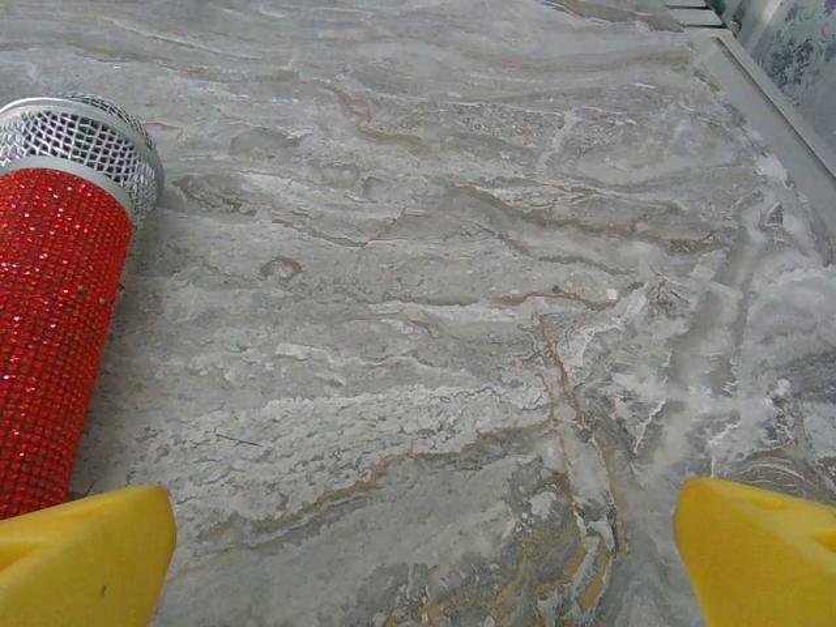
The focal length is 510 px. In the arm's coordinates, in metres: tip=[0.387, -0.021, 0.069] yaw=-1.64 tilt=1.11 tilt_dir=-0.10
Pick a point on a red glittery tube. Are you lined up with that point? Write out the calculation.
Red glittery tube: at (52, 338)
Going straight down, the gripper lands at: (414, 569)
Offset right in the image: about -0.088 m
Offset up in the image: about 0.042 m
Image right, in the arm's axes = (cos(yaw), sin(yaw)) = (cos(-1.64), sin(-1.64)) = (-0.069, -0.998)
Image up, in the arm's axes = (-sin(yaw), cos(yaw)) = (0.998, -0.069)
Move = offset right * image right + offset up * image up = -0.088 * (-0.069, -0.998) + 0.042 * (0.998, -0.069) = (0.048, 0.085) m
Goal = tip + move = (0.387, -0.021) + (0.048, 0.085) = (0.435, 0.064) m
Distance to move = sqrt(0.048^2 + 0.085^2) = 0.098 m
Lined up (within 0.02 m)? 0.098 >= 0.02, so no
